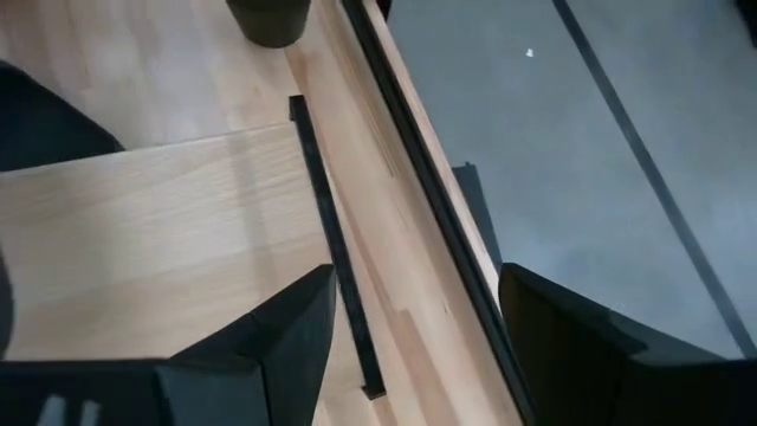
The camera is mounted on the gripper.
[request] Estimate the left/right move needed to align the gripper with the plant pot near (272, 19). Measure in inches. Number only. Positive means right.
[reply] -5.2
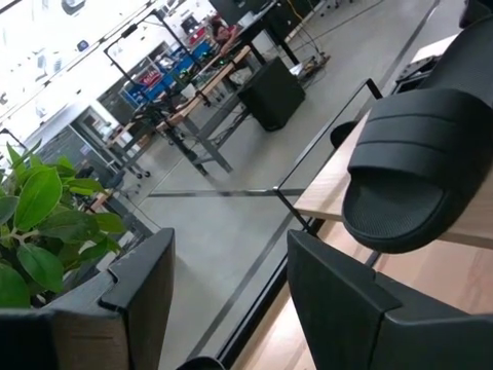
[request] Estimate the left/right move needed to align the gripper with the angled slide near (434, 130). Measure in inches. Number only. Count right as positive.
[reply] +6.2
